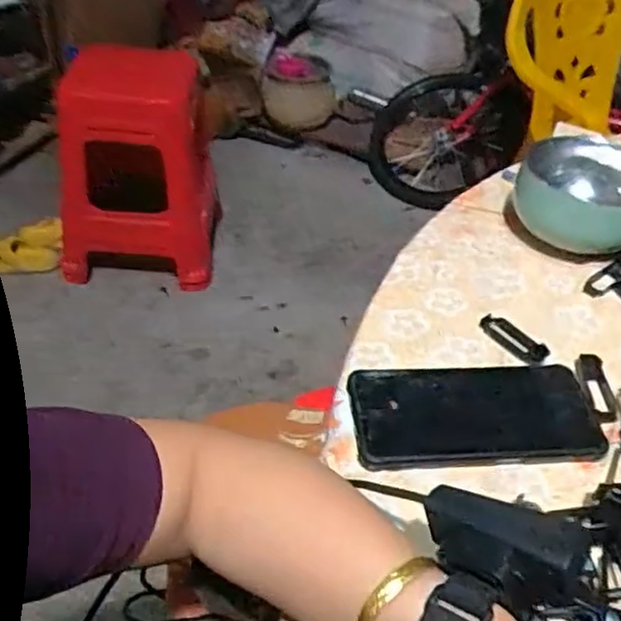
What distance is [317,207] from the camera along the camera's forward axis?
2.013m

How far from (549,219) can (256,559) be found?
0.404 meters

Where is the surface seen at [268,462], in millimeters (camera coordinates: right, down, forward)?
(-23, 82, 348)

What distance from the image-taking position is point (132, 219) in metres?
1.549

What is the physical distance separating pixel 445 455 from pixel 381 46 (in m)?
2.088

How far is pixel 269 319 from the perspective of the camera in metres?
1.638

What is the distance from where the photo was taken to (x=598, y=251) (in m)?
0.565

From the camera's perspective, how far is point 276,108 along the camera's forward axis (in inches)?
89.93

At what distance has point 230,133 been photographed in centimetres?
228.4

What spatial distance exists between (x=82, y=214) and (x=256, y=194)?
57.8 centimetres

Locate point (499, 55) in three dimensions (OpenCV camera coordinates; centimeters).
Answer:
(60.2, -81.3, 203.7)

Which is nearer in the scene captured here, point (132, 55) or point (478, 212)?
point (478, 212)

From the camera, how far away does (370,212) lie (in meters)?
2.027

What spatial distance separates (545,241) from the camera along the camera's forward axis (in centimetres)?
58.9

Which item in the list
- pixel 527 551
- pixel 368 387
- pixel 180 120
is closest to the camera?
pixel 527 551

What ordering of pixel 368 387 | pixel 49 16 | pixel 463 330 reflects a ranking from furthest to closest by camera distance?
pixel 49 16 > pixel 463 330 > pixel 368 387

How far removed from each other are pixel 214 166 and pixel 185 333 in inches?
25.97

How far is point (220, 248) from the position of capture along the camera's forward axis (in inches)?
69.03

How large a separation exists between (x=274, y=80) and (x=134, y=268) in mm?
935

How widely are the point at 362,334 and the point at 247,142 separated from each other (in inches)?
73.86

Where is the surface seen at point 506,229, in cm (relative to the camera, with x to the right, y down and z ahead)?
(18.6, -7.7, 60.8)

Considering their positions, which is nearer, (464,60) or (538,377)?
(538,377)

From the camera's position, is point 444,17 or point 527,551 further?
point 444,17
